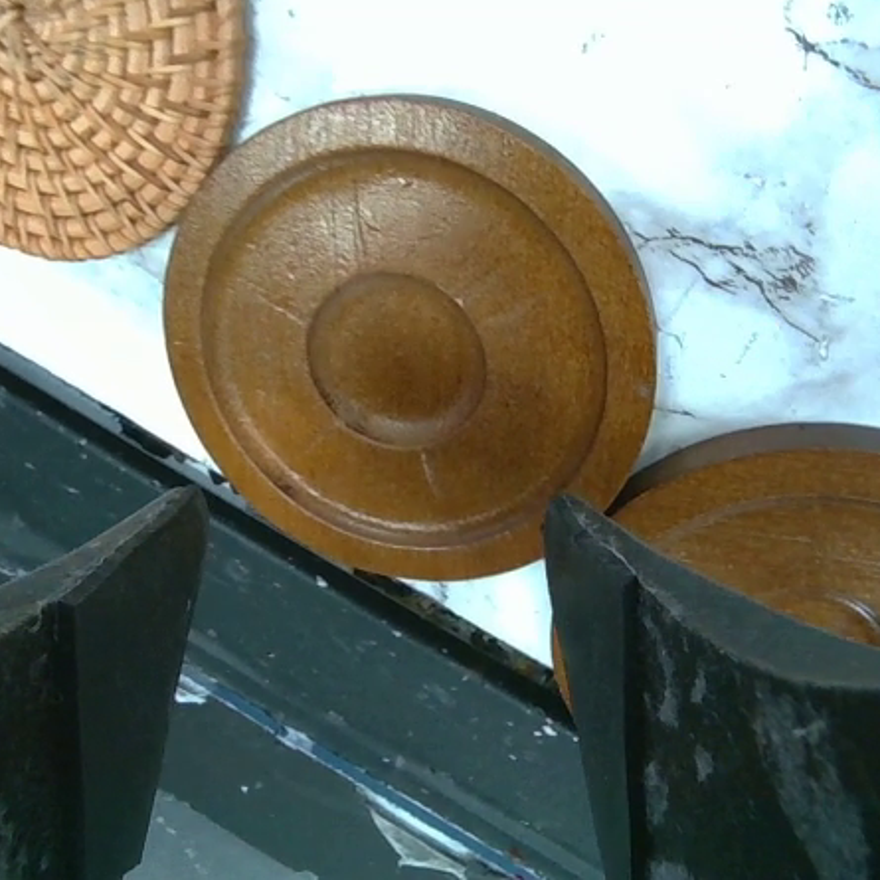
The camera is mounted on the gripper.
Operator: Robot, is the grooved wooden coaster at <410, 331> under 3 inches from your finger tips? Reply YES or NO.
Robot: YES
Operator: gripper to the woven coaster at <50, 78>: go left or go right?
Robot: left
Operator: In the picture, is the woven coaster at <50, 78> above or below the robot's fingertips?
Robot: above
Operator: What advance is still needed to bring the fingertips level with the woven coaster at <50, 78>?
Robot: approximately 3.2 inches
